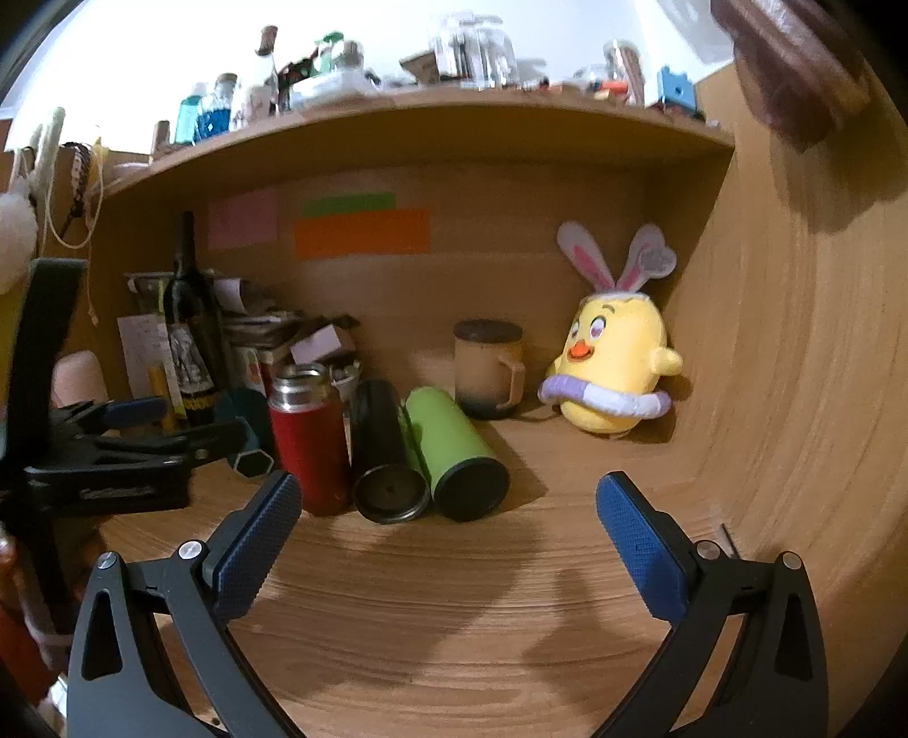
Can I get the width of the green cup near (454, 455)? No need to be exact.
It measures about 0.06m.
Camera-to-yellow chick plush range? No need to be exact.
0.35m, roughly.
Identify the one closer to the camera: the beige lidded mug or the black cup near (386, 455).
It's the black cup.
